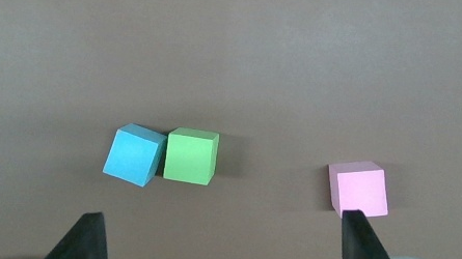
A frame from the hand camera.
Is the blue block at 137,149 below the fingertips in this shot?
no
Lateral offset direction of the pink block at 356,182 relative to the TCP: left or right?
right
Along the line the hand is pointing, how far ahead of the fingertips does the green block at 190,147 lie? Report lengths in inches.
14.0
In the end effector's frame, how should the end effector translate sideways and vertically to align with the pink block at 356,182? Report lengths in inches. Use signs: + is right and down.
[6.0, 5.0]
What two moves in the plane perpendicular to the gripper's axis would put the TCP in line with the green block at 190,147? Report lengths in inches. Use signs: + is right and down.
[-2.6, 3.2]
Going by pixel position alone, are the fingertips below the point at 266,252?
no
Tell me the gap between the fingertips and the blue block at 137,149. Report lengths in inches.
15.4
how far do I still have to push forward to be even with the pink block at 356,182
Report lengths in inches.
13.6
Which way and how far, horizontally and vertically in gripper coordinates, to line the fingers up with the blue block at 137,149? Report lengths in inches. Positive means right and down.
[-5.3, 3.4]
